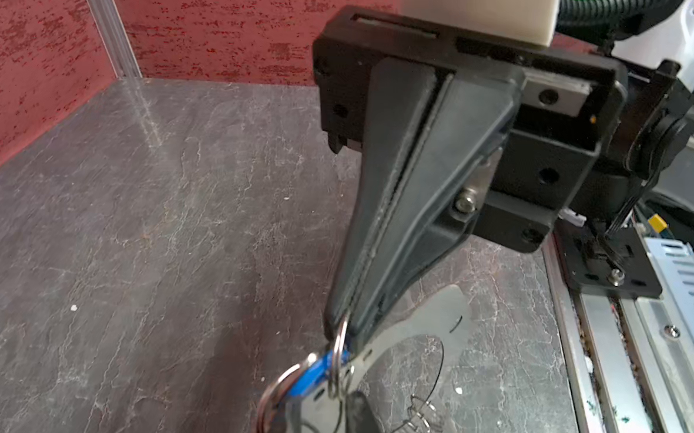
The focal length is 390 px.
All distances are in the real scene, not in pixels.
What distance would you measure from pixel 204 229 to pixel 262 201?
7.2 cm

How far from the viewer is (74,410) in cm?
30.0

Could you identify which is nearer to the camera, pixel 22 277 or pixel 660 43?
pixel 660 43

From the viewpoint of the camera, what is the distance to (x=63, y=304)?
368 millimetres

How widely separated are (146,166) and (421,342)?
0.414 meters

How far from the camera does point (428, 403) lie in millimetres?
299

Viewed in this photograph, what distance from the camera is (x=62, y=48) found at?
0.640 m

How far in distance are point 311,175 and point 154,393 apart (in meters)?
0.276

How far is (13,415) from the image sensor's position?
0.978 feet

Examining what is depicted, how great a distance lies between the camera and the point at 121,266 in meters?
0.398

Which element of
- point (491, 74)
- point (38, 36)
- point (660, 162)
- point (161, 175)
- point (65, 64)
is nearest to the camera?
point (491, 74)

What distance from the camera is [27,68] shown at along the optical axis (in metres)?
0.584

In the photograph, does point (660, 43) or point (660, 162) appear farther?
point (660, 162)

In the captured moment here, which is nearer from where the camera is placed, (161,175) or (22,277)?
(22,277)

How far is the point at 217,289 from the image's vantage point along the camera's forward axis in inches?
14.73

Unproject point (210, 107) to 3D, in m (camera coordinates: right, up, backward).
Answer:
(-0.225, 0.167, -0.626)

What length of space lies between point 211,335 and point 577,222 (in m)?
0.354

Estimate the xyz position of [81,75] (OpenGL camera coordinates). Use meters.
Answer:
(-0.488, 0.241, -0.682)

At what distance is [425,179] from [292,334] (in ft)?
0.851

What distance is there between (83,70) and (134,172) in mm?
332

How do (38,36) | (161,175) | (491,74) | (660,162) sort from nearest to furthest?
(491,74), (660,162), (161,175), (38,36)

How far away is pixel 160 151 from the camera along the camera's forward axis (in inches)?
21.39

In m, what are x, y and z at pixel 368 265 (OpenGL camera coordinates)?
(0.005, -0.012, -0.107)
